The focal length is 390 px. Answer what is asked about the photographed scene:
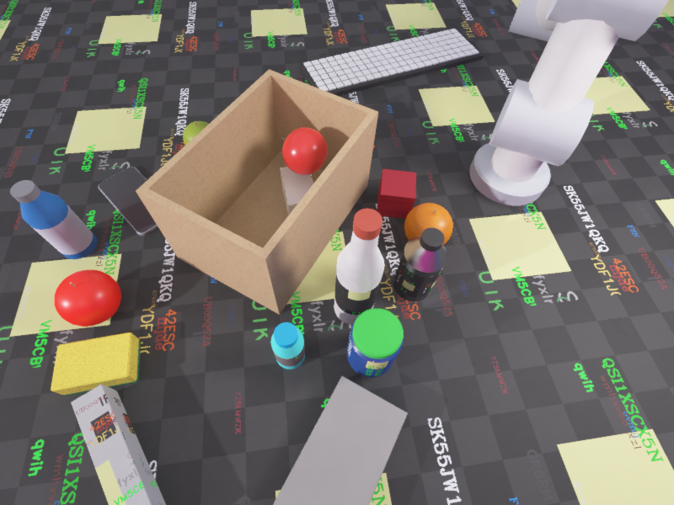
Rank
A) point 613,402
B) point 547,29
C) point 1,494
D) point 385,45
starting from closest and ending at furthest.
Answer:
point 1,494 → point 613,402 → point 547,29 → point 385,45

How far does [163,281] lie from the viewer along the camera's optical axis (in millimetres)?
617

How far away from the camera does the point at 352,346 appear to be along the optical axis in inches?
19.27

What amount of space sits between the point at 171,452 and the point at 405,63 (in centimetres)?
89.6

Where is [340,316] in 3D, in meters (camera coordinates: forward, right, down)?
(0.580, 0.006, 0.095)

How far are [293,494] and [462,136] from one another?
2.330 feet

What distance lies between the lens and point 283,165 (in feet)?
2.462

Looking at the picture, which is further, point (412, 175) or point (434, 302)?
point (412, 175)

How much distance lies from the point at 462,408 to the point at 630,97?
0.852 meters

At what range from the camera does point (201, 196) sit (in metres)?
0.606

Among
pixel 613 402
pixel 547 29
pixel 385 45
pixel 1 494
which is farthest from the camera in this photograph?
pixel 385 45

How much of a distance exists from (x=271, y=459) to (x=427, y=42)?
962mm

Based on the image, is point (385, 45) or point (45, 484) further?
point (385, 45)

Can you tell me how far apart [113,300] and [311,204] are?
31.6 cm

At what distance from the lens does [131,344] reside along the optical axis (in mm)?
533

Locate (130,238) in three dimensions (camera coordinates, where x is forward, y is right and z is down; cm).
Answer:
(65.7, -35.1, -2.4)

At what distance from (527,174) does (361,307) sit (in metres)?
0.404

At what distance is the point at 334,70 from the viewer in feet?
2.931

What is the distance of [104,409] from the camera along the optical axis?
1.562 ft

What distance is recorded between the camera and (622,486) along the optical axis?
0.490 m

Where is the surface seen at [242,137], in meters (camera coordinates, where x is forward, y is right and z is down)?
(0.633, -0.155, -0.188)

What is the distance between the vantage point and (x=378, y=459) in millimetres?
469

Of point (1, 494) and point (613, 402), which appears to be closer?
point (1, 494)
